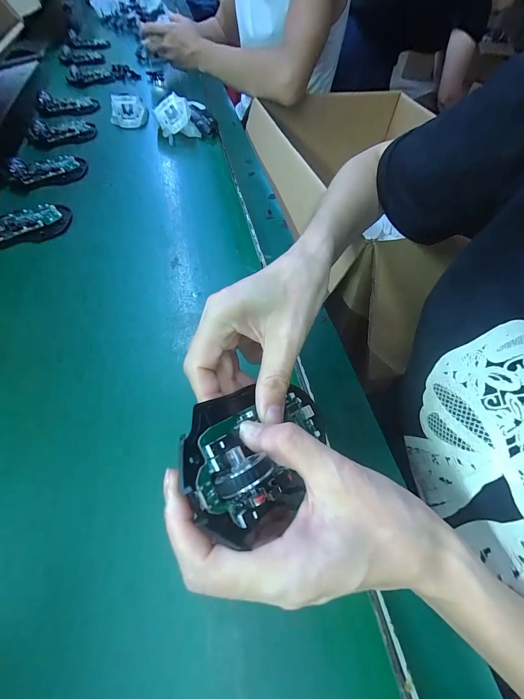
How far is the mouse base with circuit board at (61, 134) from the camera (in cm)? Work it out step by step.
Endpoints: (27, 133), (97, 135)
Physical size: about 12.3 cm
Apparent size = sqrt((97 - 27)^2 + (135 - 133)^2) = 70 px
Focal length: about 300 px
Distance from the camera = focal length * physical size / apparent size = 300 * 12.3 / 70 = 52.7 cm
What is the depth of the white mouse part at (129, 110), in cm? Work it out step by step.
Endpoints: (111, 112), (148, 112)
Physical size: about 7.2 cm
Apparent size = 148 - 111 = 37 px
Distance from the camera = focal length * physical size / apparent size = 300 * 7.2 / 37 = 58.4 cm
